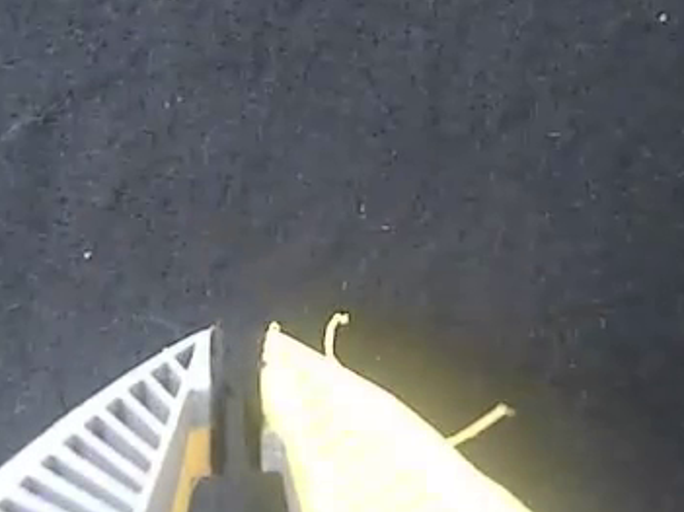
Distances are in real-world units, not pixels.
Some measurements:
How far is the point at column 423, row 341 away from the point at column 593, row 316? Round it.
Straight line: 3 cm.
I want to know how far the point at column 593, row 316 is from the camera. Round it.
That's 16 cm.
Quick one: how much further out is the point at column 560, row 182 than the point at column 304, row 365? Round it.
I'd say 4 cm.
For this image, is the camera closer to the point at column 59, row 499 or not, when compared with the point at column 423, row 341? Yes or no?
yes
